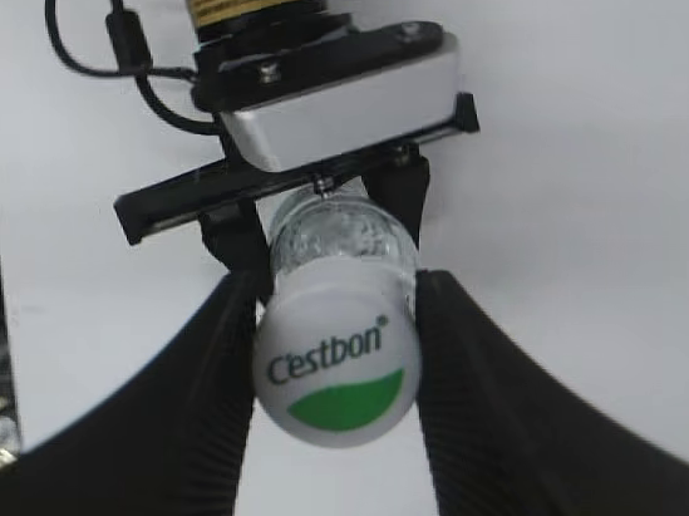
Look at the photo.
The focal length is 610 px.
[request] Is the white cap at pixel (338,372) broader than 2 inches? (Y/N)
[reply] N.
[request] To get the white cap at pixel (338,372) to the bottle, which way does it have to go in the frame: down or up?
[reply] Up.
[request] Tell me whether the white cap at pixel (338,372) has to head closer to the camera or farther from the camera to reach the bottle.
[reply] Farther.
